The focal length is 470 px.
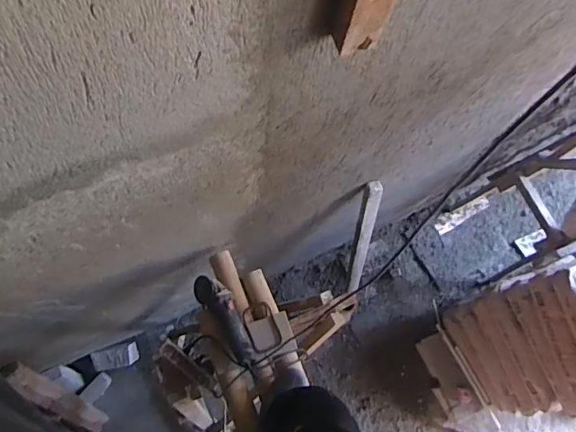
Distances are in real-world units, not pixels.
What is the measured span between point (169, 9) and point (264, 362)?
1.129m

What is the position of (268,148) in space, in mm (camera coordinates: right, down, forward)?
(-41, -140, 990)

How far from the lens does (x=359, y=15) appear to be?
616 mm

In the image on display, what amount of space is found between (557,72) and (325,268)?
1.831 m

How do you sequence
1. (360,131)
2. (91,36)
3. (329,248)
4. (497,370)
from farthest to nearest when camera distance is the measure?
(329,248), (497,370), (360,131), (91,36)

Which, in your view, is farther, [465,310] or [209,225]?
[465,310]

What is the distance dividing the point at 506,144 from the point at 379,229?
0.946m

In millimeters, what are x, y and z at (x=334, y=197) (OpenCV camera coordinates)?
(157, -63, 1609)

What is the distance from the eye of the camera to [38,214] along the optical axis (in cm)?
81.6

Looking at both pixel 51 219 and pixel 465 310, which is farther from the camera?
pixel 465 310

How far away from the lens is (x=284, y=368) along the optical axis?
4.656ft

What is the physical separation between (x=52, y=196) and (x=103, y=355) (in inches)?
80.53

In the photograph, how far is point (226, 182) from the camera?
3.484ft

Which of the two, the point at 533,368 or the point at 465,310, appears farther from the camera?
the point at 465,310

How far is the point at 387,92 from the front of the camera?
0.996 metres

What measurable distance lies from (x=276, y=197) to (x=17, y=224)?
66.9cm

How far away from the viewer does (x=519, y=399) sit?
2.325 m

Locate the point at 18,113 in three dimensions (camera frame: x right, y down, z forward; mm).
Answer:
(-327, -125, 555)

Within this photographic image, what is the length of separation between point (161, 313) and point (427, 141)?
1525mm

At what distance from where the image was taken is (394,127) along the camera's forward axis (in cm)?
121.9

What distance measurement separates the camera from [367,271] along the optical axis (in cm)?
292.9

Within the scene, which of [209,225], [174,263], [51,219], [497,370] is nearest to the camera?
[51,219]

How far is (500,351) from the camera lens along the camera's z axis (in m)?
2.349
